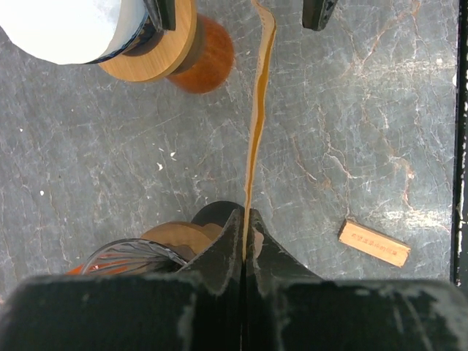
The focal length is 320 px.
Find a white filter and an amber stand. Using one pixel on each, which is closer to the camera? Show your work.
White filter: pixel (67, 31), depth ≈ 17.7 cm
Amber stand: pixel (181, 58), depth ≈ 25.7 cm
Depths: 17.7 < 25.7
Closer to the camera: white filter
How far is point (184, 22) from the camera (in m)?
0.246
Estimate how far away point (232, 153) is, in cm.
39.7
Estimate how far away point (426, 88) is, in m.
0.338
